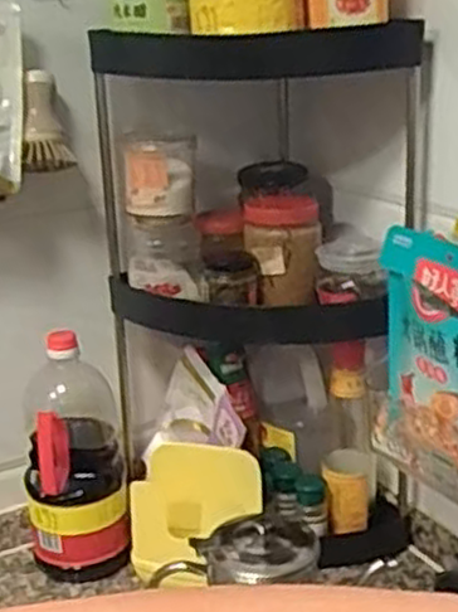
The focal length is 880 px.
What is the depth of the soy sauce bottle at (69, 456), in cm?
98.9
